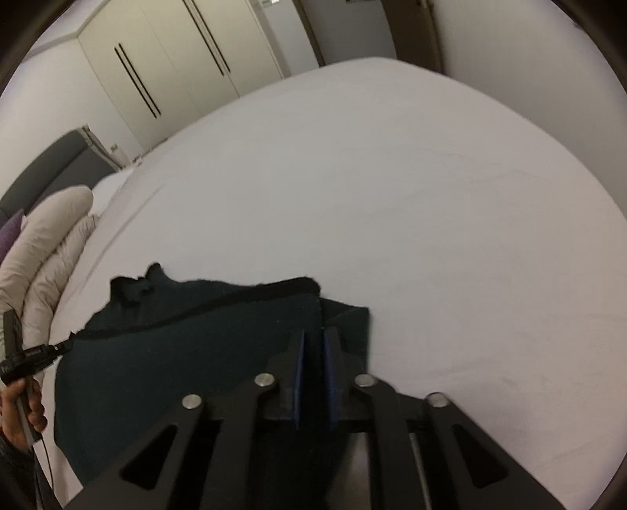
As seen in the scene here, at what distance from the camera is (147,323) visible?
0.180 metres

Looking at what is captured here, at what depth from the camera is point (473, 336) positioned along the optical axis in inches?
4.26

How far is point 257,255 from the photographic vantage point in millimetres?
206

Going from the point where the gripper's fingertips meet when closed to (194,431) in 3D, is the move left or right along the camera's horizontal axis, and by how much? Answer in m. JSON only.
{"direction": "left", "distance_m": 0.034}

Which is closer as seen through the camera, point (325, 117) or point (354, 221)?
point (354, 221)

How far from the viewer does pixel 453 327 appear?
11.6cm

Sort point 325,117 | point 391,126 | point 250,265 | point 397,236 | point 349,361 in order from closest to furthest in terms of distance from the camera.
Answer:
point 349,361 < point 397,236 < point 250,265 < point 391,126 < point 325,117

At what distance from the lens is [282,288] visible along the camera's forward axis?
14.5 centimetres

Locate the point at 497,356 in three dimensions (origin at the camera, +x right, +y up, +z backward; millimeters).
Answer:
(100, -45, -96)

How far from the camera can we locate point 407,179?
0.632ft

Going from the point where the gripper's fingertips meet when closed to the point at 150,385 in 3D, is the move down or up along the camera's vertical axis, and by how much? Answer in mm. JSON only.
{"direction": "down", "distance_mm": 48}

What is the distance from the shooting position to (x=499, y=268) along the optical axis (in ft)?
0.396

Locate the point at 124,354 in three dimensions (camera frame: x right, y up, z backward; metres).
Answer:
(-0.177, -0.076, -0.163)

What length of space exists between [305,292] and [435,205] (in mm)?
122

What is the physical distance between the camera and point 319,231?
0.640 feet

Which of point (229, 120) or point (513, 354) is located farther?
point (229, 120)

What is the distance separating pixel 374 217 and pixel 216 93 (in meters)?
2.202

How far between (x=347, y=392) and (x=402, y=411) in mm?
19

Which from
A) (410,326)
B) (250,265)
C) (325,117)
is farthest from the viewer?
(325,117)

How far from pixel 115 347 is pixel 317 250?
22.7cm

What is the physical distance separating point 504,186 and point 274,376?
221 millimetres

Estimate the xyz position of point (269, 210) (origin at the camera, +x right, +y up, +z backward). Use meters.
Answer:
(-0.045, 0.063, -0.239)

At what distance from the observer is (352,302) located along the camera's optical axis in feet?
0.488

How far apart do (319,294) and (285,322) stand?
1.19 inches

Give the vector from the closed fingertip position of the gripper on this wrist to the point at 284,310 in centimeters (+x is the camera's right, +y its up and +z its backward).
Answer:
(-1.8, 1.5, -0.7)

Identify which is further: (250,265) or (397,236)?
(250,265)

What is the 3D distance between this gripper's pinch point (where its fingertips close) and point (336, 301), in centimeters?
2.5
